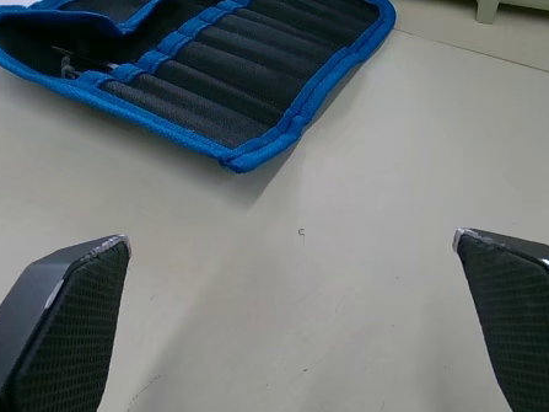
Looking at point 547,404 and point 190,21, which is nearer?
point 547,404

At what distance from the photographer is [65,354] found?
0.218ft

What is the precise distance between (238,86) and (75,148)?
0.235ft

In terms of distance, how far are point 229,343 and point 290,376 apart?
19 millimetres

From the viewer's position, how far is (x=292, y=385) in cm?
12.7

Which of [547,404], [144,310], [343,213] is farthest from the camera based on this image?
[343,213]

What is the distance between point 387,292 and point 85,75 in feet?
0.481

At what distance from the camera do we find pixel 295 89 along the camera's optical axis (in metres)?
0.207

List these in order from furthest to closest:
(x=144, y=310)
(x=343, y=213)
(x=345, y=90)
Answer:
(x=345, y=90) → (x=343, y=213) → (x=144, y=310)

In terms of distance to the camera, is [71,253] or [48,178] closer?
[71,253]

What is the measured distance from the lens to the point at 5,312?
0.209ft

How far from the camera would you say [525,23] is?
0.907ft

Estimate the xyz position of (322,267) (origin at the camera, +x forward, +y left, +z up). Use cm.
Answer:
(15.3, -1.5, -1.9)

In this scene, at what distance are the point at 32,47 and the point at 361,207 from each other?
0.512 ft

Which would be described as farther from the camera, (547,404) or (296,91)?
(296,91)

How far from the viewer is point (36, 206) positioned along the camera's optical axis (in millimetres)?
161

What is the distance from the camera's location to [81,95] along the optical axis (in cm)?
18.3

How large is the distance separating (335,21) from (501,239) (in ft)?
0.636

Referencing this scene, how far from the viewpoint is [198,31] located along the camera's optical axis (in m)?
0.237

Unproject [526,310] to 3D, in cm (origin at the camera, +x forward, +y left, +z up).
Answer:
(8.0, -4.1, -1.7)

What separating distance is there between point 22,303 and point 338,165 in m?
0.139

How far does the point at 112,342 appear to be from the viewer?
3.57 inches

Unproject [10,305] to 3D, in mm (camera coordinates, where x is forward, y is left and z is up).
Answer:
(65, 37, -14)
